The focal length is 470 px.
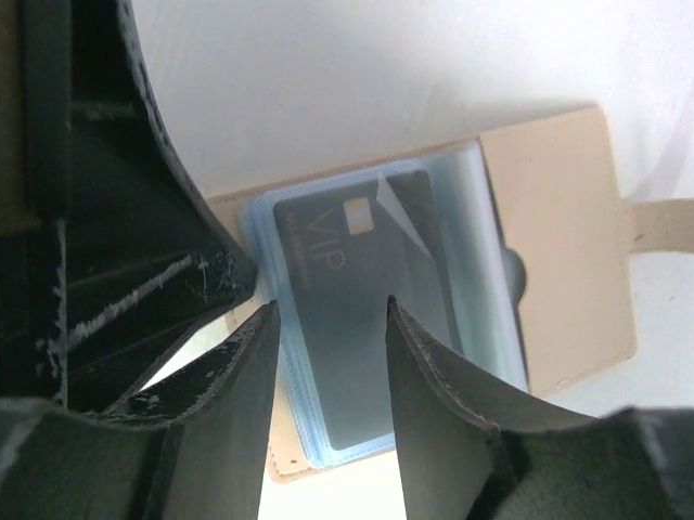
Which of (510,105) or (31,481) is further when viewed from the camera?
(510,105)

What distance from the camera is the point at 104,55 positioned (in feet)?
0.240

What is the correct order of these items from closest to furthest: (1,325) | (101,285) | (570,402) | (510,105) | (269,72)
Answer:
(1,325)
(101,285)
(269,72)
(510,105)
(570,402)

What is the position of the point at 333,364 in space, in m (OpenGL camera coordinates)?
(-0.005, -0.036, -0.163)

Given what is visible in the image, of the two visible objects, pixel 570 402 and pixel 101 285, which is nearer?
pixel 101 285

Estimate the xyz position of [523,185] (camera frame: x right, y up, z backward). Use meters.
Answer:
(0.068, 0.029, -0.182)

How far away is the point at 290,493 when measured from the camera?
0.585ft

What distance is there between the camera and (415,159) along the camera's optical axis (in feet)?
0.533

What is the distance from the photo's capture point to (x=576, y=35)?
0.180m

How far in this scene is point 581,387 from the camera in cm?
20.4

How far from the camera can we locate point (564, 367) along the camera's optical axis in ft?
0.656

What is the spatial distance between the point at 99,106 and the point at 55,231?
0.088ft

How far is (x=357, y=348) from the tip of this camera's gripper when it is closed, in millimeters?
22

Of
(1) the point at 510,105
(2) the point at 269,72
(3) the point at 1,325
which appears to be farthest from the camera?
(1) the point at 510,105

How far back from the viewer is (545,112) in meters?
0.181

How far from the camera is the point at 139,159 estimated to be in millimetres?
94

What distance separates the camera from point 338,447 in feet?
0.539

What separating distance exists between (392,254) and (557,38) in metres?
0.106

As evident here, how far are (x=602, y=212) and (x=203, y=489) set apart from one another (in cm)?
18.7

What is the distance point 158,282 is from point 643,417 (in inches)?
4.07

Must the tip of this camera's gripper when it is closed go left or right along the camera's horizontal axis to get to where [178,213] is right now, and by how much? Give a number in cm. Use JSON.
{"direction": "left", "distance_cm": 3.6}

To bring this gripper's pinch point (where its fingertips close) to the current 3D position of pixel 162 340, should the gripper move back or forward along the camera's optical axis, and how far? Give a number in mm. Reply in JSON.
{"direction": "back", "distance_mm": 32}

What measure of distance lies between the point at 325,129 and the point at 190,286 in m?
0.073

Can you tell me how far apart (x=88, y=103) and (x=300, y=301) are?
9.6 cm

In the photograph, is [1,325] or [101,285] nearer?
[1,325]

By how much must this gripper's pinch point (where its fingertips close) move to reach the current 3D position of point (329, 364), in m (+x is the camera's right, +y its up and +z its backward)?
(-0.001, -0.019, -0.013)

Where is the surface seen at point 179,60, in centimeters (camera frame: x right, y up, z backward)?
(-5.4, 6.4, -14.8)
